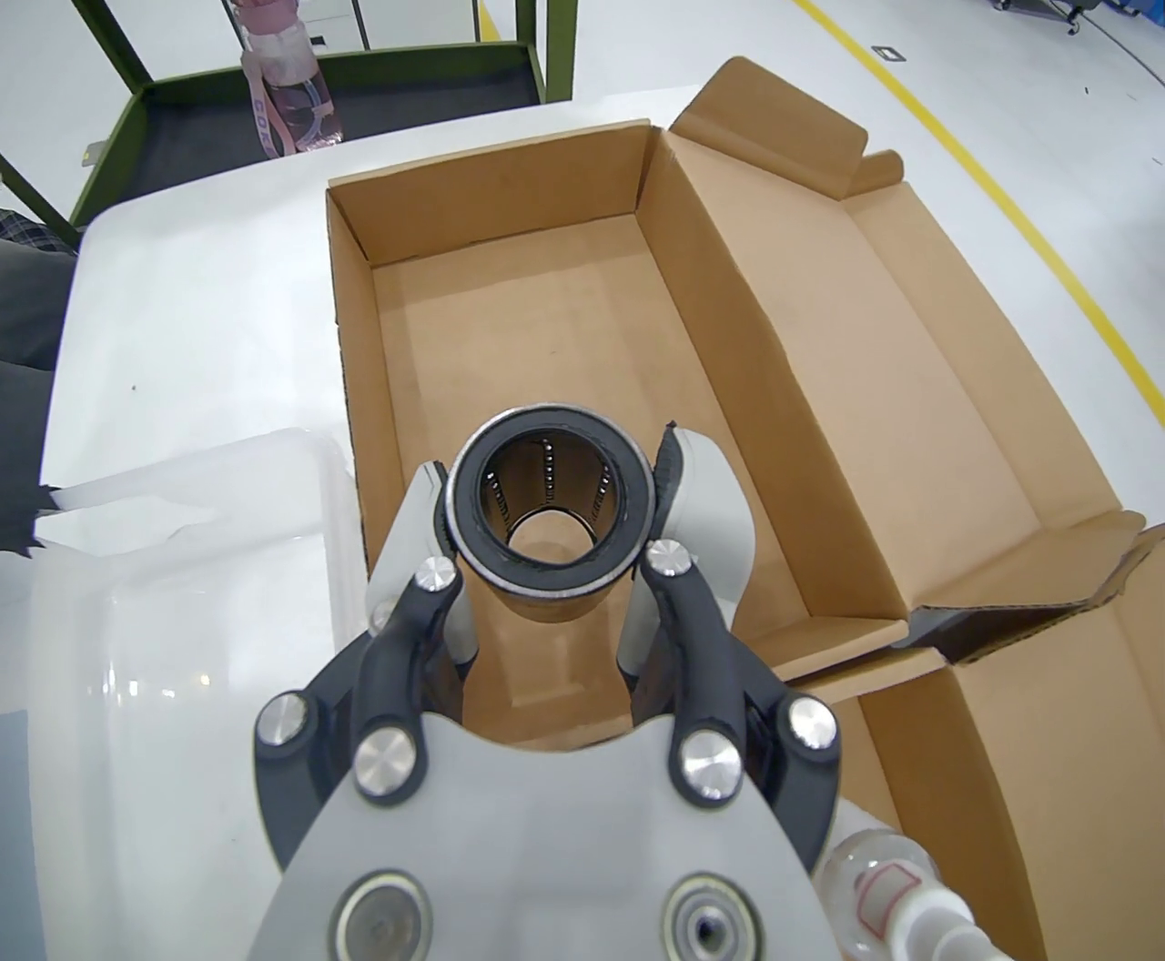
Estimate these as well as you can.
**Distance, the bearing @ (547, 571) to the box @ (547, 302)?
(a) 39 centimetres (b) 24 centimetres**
b

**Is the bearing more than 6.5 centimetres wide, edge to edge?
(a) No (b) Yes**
a

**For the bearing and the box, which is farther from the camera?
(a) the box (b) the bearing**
a

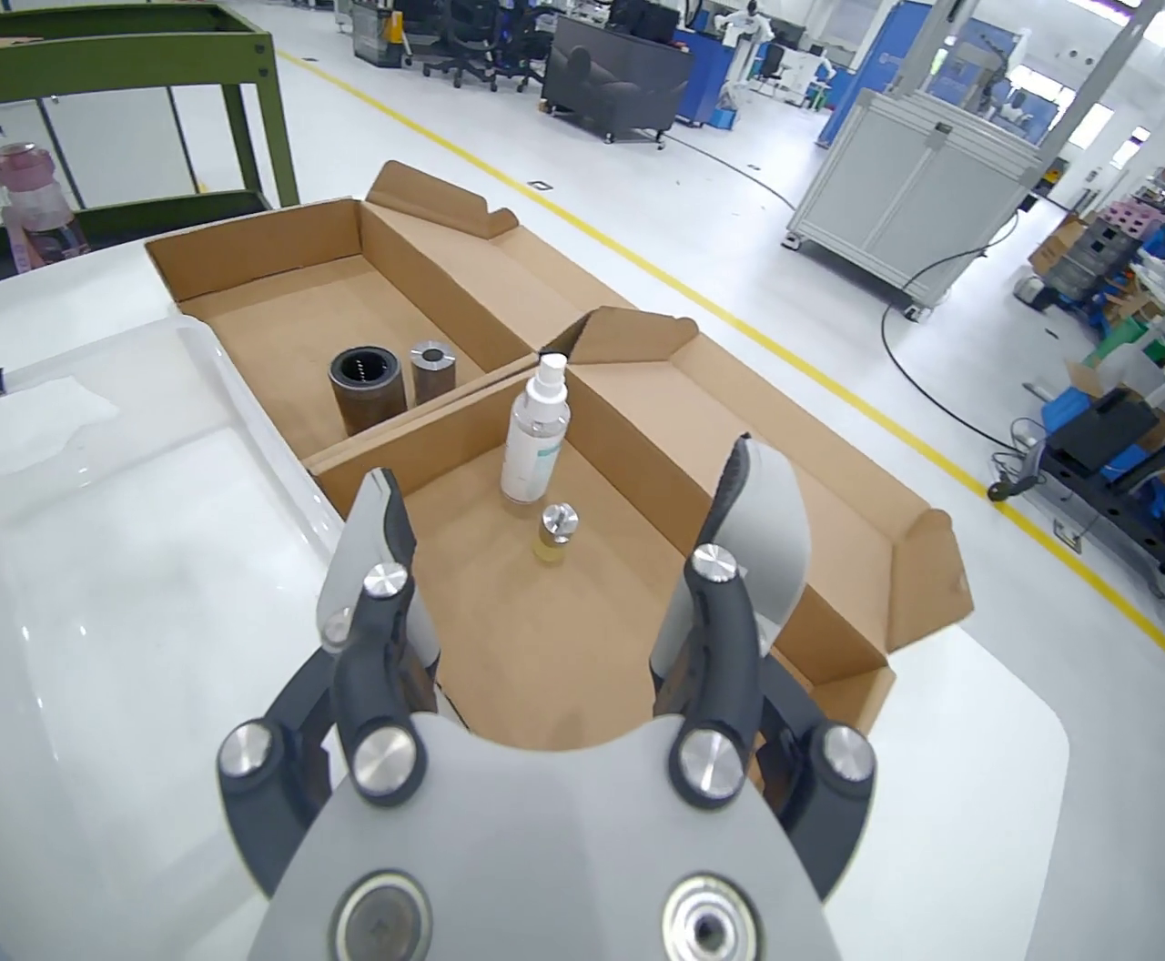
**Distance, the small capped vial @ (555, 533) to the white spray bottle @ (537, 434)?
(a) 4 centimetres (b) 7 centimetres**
b

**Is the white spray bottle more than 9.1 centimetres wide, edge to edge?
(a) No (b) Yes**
a

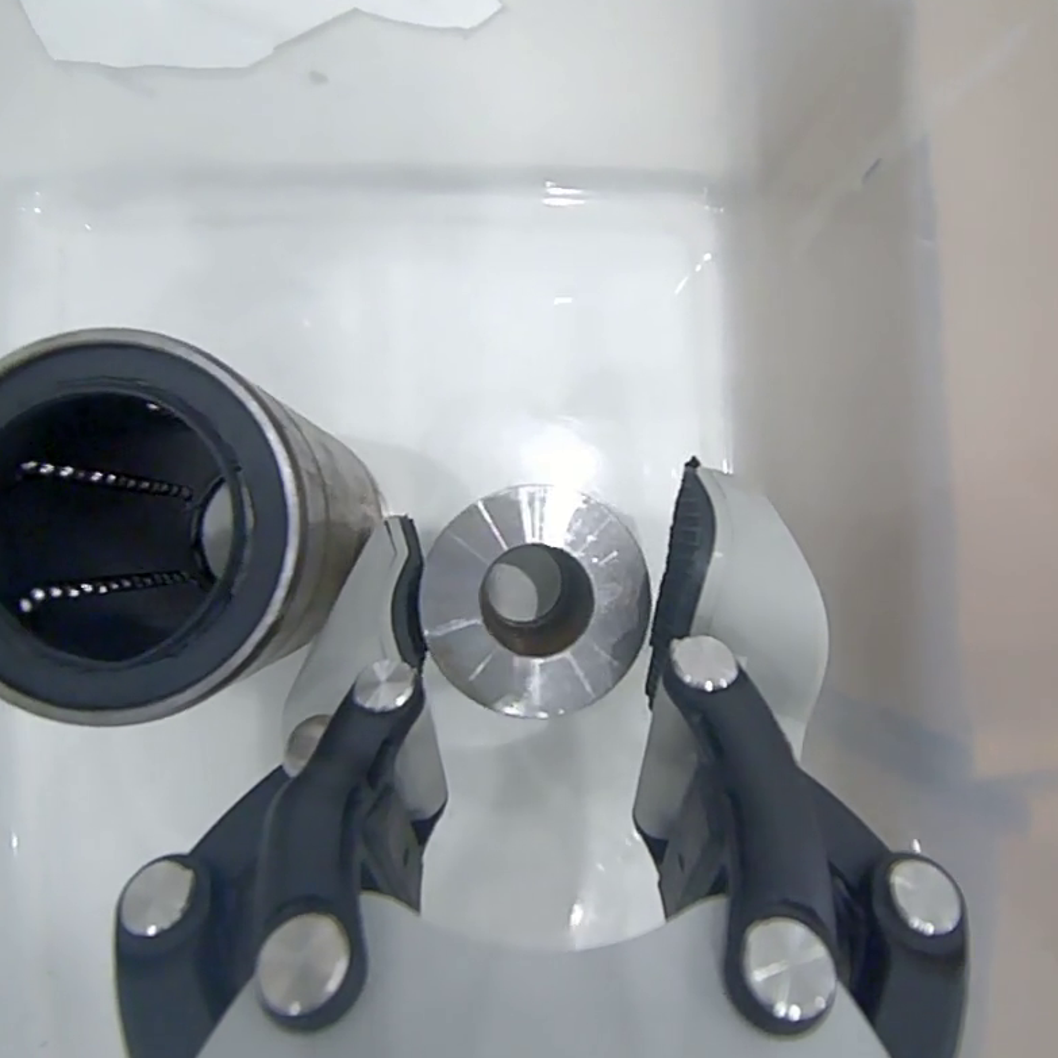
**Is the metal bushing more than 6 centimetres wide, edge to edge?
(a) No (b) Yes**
a

